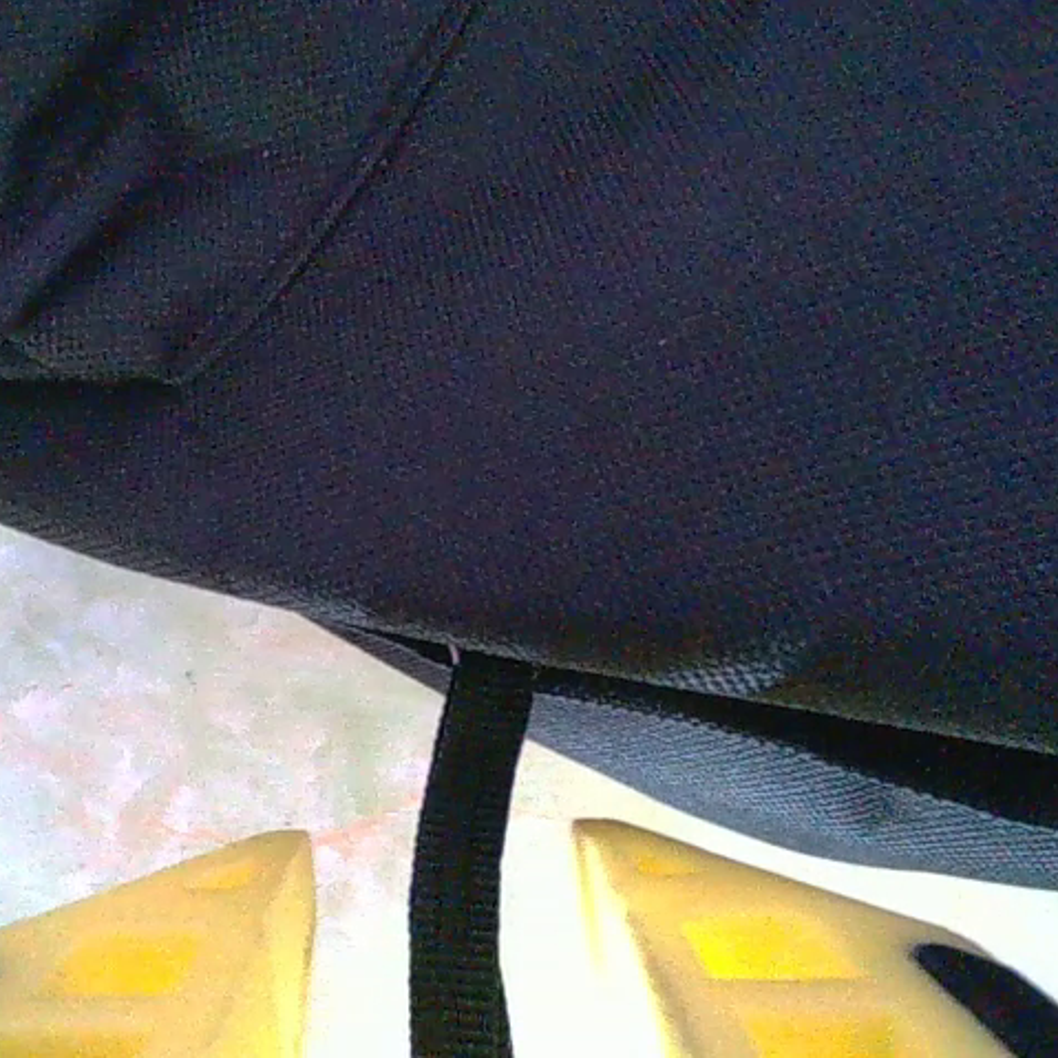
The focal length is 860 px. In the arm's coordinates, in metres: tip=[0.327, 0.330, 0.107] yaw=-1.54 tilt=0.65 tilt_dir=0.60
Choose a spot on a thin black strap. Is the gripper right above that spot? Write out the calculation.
Thin black strap: at (469, 875)
Going straight down, the gripper lands at: (605, 744)
Error right in the image ≈ 0.009 m (as if seen from straight overhead; perspective puts the point's pixel left of the landing spot)
Error up in the image ≈ 0.004 m
Image right, in the arm's axes = (cos(yaw), sin(yaw)) = (cos(-1.54), sin(-1.54)) = (0.031, -1.000)
Image up, in the arm's axes = (-sin(yaw), cos(yaw)) = (1.000, 0.031)
Move = error right * image right + error up * image up = 0.009 * (0.031, -1.000) + 0.004 * (1.000, 0.031) = (0.004, -0.009) m
Target = tip + move = (0.327, 0.330) + (0.004, -0.009) = (0.331, 0.321) m
Distance to move = sqrt(0.004^2 + (-0.009)^2) = 0.010 m
Lined up (within 0.02 m)? 0.010 < 0.02, so yes
